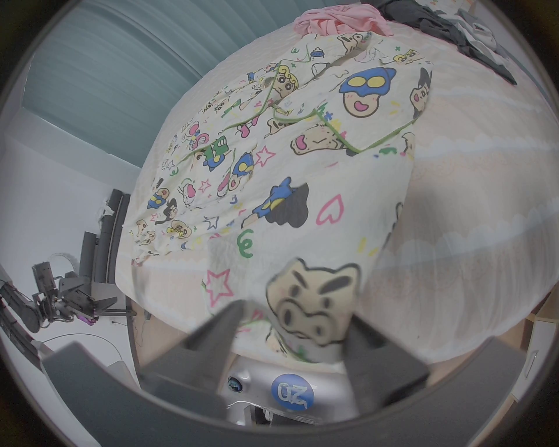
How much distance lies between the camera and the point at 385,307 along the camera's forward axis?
7.7 cm

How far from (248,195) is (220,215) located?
42 millimetres

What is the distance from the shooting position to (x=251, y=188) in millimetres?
138

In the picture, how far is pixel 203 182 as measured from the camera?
8.10 inches

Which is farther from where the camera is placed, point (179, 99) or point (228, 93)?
point (179, 99)

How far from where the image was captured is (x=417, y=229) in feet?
0.255

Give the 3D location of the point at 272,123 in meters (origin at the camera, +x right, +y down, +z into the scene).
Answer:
(-0.008, -0.123, 0.164)

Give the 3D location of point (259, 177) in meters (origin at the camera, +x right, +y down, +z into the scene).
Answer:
(-0.018, -0.043, 0.138)

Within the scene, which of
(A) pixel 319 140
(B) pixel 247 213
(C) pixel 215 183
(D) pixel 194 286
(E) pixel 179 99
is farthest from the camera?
(E) pixel 179 99

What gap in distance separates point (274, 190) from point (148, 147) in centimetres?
230.2

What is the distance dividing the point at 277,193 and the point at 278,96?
0.543 ft

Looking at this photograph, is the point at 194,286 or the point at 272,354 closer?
the point at 272,354

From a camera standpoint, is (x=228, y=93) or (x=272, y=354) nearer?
(x=272, y=354)

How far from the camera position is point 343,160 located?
0.100m

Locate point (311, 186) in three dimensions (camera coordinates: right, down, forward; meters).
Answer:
(0.023, -0.026, 0.103)

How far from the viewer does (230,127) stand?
0.665 feet

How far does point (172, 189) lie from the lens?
24.8 cm

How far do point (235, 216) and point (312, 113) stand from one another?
0.406ft

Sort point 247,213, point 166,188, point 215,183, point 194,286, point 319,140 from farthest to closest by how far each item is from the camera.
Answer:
point 166,188 > point 215,183 > point 194,286 > point 247,213 > point 319,140

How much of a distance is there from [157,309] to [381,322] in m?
0.336

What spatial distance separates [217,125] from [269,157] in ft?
0.677

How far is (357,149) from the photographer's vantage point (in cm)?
9.7

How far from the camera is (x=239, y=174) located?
6.43 inches
